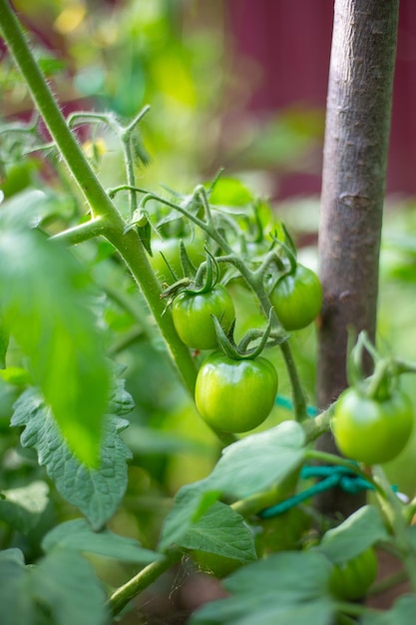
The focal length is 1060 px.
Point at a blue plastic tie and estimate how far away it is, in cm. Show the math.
Pixel: (320, 486)
Endpoints: (258, 513), (359, 475)
Size in the image = sqrt((359 - 258)^2 + (513 - 475)^2) = 108 px
Actual size ≈ 6.3 cm
Depth = focal length * actual size / size in the image = 1060 * 6.3 / 108 = 61.8 cm
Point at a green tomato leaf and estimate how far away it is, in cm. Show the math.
Pixel: (236, 475)
Endpoints: (159, 546), (302, 429)
Size in the image = sqrt((302 - 159)^2 + (546 - 429)^2) = 185 px
Actual size ≈ 8.2 cm
Depth = focal length * actual size / size in the image = 1060 * 8.2 / 185 = 47.0 cm
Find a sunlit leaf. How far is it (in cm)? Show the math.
Pixel: (68, 465)
Endpoints: (19, 397), (119, 503)
Size in the image = sqrt((119 - 19)^2 + (503 - 397)^2) = 146 px
Actual size ≈ 7.2 cm
Depth = focal length * actual size / size in the image = 1060 * 7.2 / 146 = 52.3 cm
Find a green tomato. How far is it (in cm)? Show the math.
Pixel: (235, 391)
Endpoints: (196, 396), (276, 387)
Size in the image = sqrt((276 - 196)^2 + (396 - 387)^2) = 81 px
Actual size ≈ 4.0 cm
Depth = focal length * actual size / size in the image = 1060 * 4.0 / 81 = 52.3 cm
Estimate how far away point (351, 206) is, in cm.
61.1
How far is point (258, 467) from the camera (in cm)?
46.3
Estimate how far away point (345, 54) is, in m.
0.581
